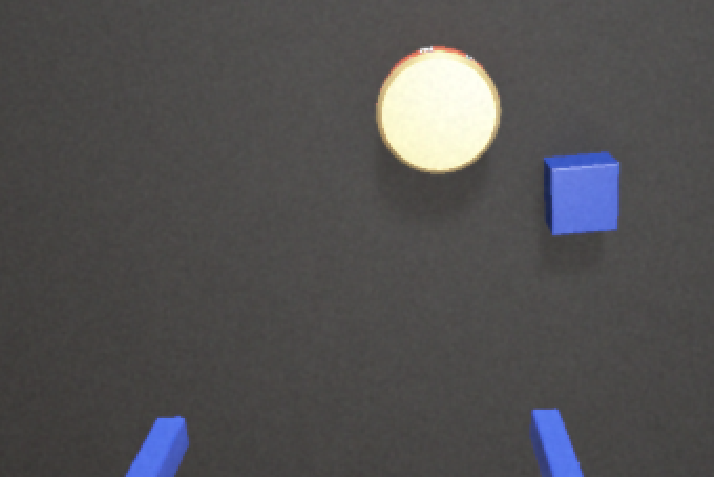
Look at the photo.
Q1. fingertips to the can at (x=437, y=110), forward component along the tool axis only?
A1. 251 millimeters

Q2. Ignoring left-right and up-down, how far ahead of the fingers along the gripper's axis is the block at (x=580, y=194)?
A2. 252 millimeters

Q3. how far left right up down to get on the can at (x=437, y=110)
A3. Right by 37 millimeters and up by 25 millimeters

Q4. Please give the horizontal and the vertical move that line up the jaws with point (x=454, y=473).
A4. Right by 60 millimeters and down by 336 millimeters

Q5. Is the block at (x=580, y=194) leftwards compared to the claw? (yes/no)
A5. No

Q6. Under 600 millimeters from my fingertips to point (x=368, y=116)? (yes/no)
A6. Yes

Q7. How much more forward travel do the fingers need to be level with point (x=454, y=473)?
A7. 285 millimeters

